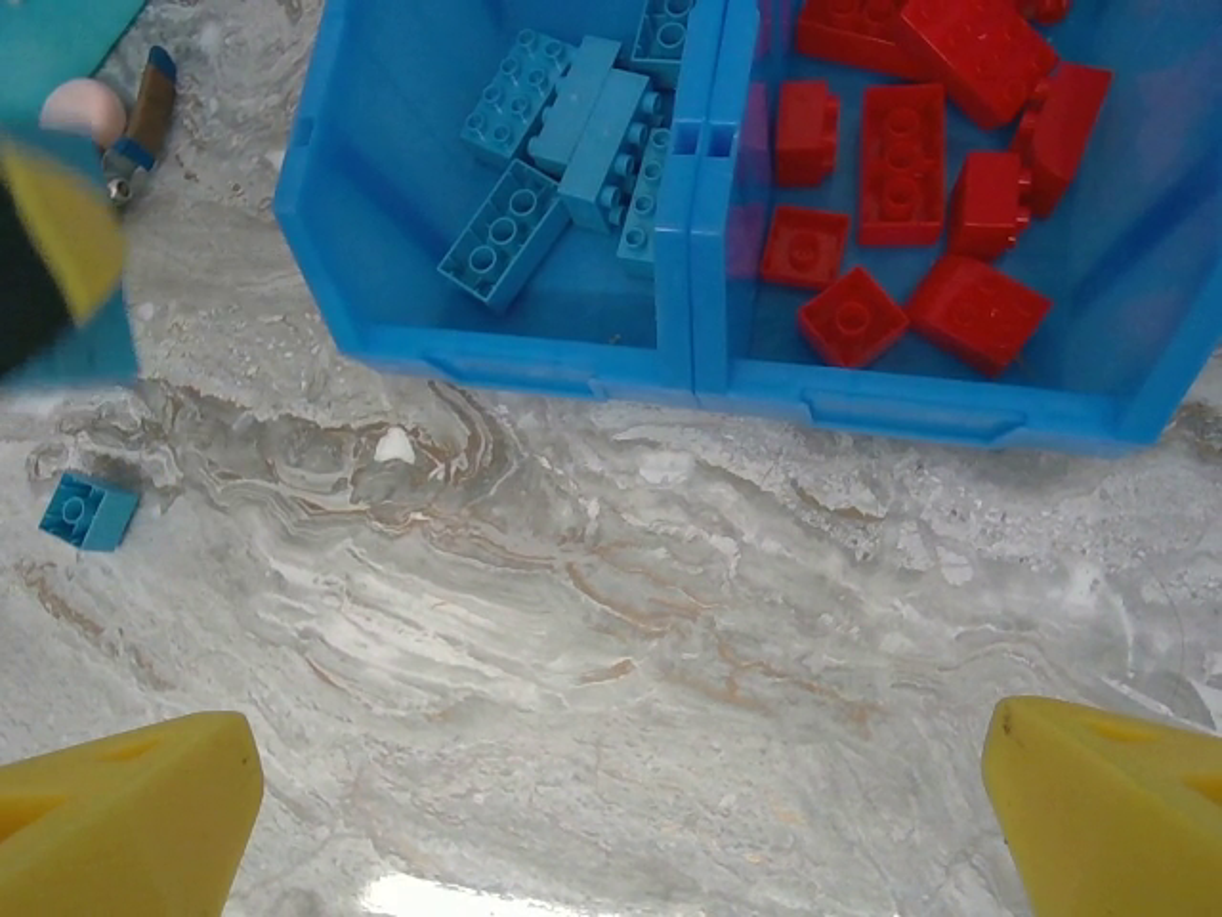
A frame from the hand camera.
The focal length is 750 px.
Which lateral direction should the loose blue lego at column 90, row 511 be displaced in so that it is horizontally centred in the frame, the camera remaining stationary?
Right.
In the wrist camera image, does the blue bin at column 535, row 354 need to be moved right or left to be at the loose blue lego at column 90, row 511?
Left.
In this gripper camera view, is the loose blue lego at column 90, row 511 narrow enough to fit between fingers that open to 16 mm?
Nope.
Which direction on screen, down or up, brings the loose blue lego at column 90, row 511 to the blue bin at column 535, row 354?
Up.
